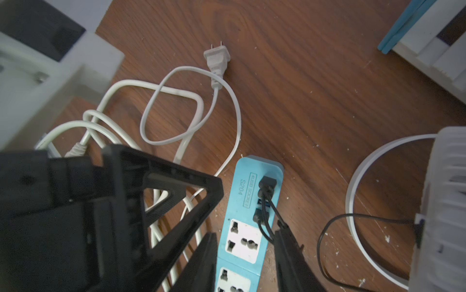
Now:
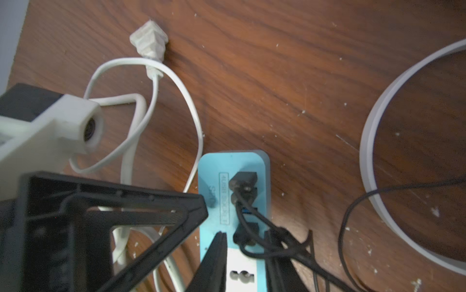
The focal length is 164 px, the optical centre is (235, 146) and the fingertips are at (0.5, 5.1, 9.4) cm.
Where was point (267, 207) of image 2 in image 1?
[276, 204]
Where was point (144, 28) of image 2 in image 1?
[216, 49]
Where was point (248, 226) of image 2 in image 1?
[265, 213]
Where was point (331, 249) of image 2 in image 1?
[311, 244]
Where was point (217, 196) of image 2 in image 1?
[245, 187]
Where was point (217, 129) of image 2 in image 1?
[251, 138]
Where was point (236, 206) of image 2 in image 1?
[261, 199]
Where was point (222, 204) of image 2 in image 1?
[248, 193]
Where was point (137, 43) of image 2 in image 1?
[208, 58]
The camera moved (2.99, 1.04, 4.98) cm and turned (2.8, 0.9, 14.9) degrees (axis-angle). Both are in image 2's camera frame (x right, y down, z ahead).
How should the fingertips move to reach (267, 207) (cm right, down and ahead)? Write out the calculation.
Same point in image 1: (276, 204)
Lens distortion: small
Without the rotation = (276, 204) rotated by (-2.8, -0.9, -14.9) degrees = (289, 200)
Parallax in x = 289 - 267 = 22 px
Pixels from centre = 289 - 235 = 54 px
Depth = (focal length * move right - pixels from centre * move ahead) / parallax = (164 * 2.99 - 54 * 4.98) / 22 = (490.36 - 268.92) / 22 = 221.44 / 22 = 10.1 cm
Right of the camera ≈ 1.9 cm
Down from the camera ≈ 3.4 cm
Offset = (right, down, depth) - fingertips = (1.9, 3.4, 10.1) - (0.5, 5.1, 9.4) = (1.4, -1.7, 0.7) cm
Between the fingers? maybe
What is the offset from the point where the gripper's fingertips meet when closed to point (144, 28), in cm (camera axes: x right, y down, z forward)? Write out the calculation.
Same point in image 1: (216, 49)
Lens distortion: small, but non-square pixels can throw off triangulation
Estimated depth ≈ 13.9 cm
Right of the camera ≈ -7.8 cm
Down from the camera ≈ -9.4 cm
Offset = (right, down, depth) - fingertips = (-7.8, -9.4, 13.9) - (0.5, 5.1, 9.4) = (-8.3, -14.5, 4.5) cm
Between the fingers? no
